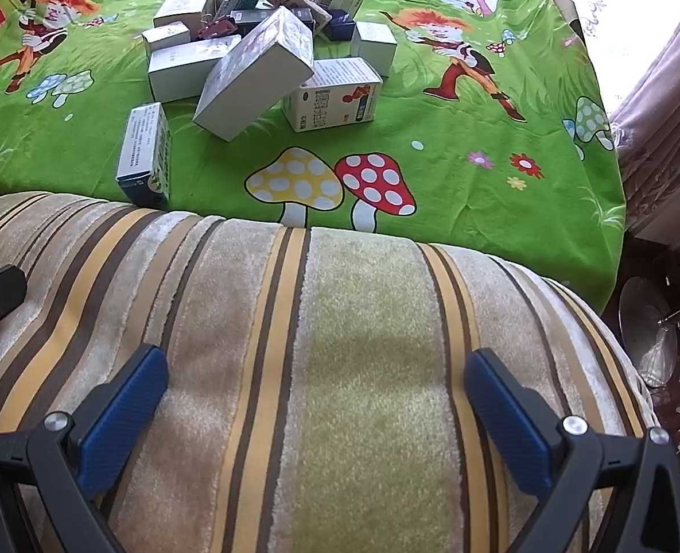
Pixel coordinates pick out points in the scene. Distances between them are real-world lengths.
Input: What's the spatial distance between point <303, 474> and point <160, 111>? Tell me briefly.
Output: I'd say 23.7 centimetres.
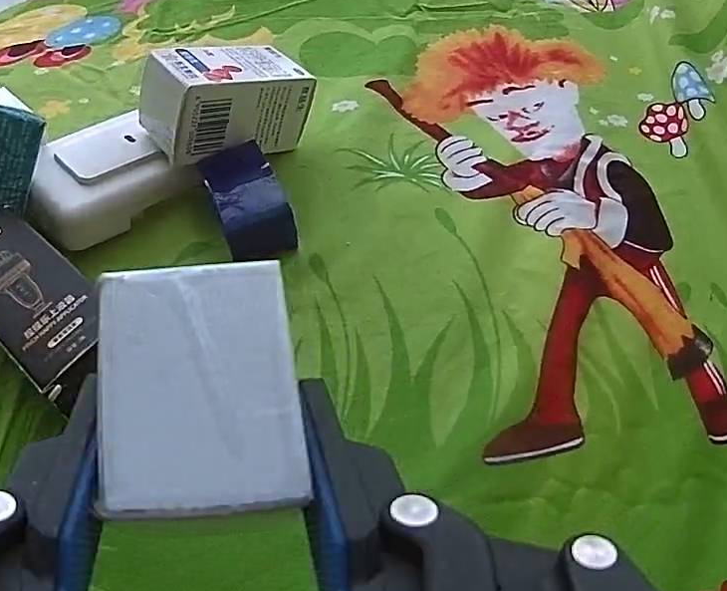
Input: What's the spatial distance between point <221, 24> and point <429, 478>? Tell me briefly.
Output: I'd say 30.2 centimetres.
